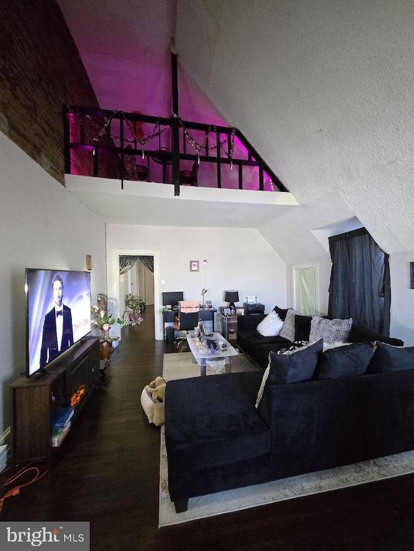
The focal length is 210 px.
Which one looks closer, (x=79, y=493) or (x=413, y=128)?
(x=79, y=493)

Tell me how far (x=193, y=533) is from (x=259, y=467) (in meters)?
0.51

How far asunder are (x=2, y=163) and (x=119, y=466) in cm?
261

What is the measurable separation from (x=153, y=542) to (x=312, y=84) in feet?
12.0

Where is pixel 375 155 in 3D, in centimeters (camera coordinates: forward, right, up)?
(203, 165, 118)

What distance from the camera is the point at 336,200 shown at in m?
2.83

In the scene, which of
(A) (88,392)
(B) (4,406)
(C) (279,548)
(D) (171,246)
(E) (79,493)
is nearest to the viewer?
(C) (279,548)

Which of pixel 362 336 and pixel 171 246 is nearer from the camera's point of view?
pixel 362 336

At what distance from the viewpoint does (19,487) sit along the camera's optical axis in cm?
147

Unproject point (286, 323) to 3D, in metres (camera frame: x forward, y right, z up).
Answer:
(3.65, 1.41, -0.85)

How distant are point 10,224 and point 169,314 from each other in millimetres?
3320

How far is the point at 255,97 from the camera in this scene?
256 cm

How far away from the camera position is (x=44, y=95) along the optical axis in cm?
234

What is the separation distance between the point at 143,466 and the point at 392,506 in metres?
1.71

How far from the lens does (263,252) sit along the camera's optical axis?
5.38 metres

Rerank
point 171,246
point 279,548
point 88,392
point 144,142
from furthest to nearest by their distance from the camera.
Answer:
point 171,246, point 144,142, point 88,392, point 279,548

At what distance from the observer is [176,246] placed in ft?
16.4

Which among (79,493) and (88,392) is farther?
(88,392)

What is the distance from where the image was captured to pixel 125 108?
15.1 feet

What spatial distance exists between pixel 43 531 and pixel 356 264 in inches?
169

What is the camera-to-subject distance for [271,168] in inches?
133

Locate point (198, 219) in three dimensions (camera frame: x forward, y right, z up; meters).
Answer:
(4.35, -0.18, 1.18)

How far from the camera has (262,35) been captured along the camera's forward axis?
6.51 feet
